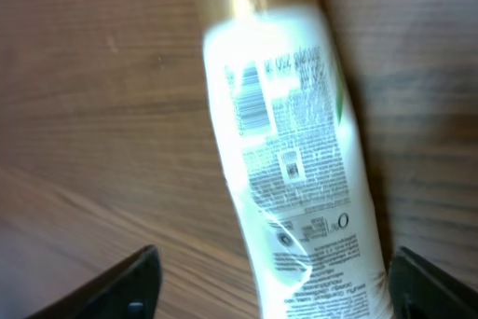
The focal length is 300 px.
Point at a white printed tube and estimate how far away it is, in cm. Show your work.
Pixel: (283, 117)
Edge pixels: (222, 167), (358, 139)
Apparent span = √((358 − 222)² + (167 − 139)²) = 139 px
Real span ≈ 5.6 cm
Distance = focal length × real span ÷ apparent span = 300 × 5.6 ÷ 139 = 12.1 cm
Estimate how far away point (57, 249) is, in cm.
31.2
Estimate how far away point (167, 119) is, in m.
0.192
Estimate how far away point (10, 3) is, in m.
0.242
